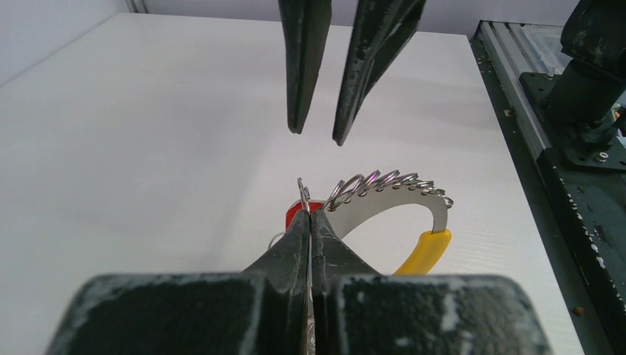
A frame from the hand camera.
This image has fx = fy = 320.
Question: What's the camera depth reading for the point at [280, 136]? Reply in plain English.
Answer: 387 millimetres, roughly.

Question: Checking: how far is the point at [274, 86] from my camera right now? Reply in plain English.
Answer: That's 465 millimetres.

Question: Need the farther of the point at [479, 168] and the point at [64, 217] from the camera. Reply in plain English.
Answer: It would be the point at [479, 168].

